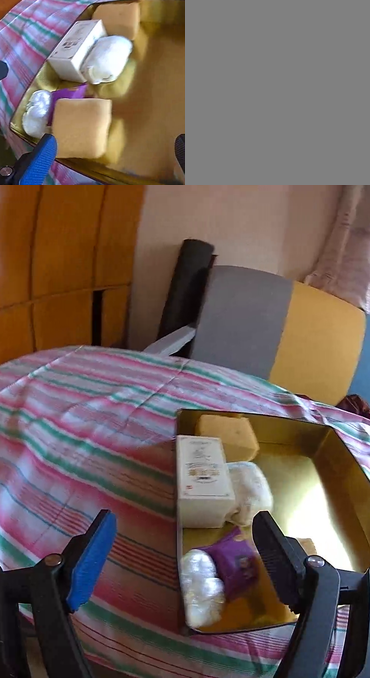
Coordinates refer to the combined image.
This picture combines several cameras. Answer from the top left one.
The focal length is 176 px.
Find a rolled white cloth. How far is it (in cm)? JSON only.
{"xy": [108, 59], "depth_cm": 22.8}
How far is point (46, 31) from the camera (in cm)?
40.9
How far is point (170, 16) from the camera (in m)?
0.282
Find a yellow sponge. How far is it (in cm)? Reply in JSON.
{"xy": [82, 129], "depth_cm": 16.9}
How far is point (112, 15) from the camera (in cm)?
27.6
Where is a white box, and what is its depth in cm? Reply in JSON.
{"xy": [78, 50], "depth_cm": 23.8}
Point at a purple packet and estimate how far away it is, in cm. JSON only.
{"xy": [69, 93], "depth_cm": 22.1}
